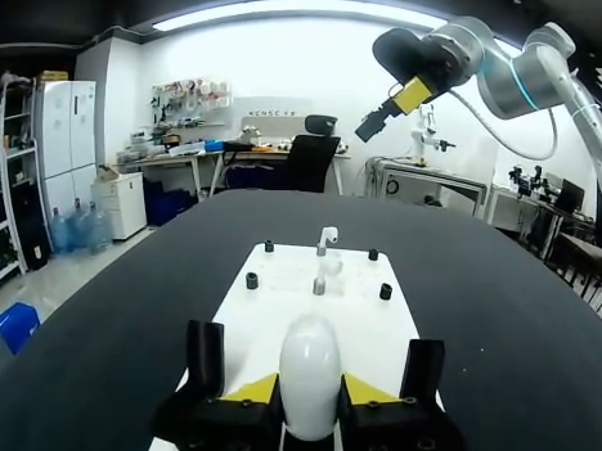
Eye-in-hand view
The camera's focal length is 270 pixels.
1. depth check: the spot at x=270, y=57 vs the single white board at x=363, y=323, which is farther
spot at x=270, y=57
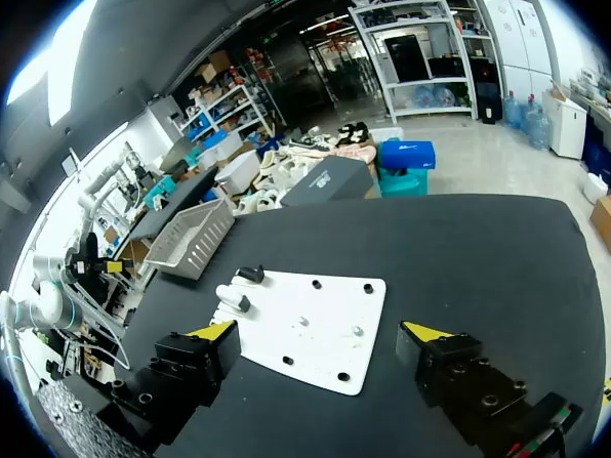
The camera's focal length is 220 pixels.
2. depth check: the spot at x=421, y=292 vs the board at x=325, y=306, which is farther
board at x=325, y=306
